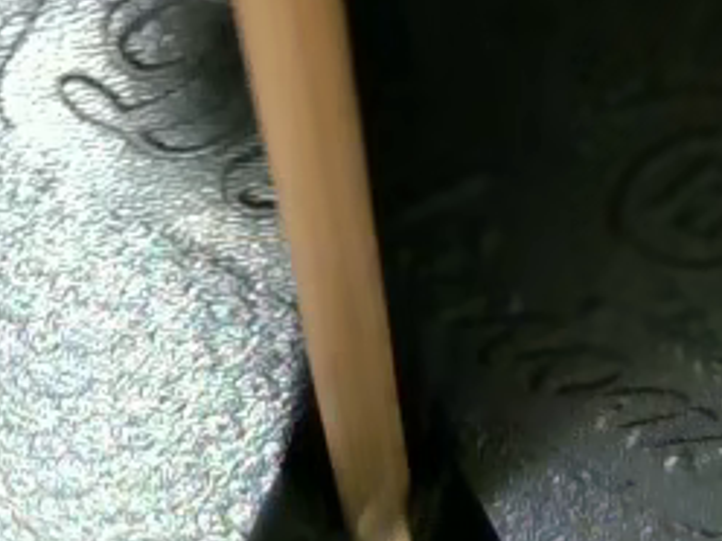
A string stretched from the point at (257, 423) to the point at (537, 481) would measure 2.8 cm.
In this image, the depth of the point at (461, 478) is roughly 9.5 cm.
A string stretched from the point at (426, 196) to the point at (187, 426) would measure 3.5 cm.
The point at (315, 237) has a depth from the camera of 7.0 cm.
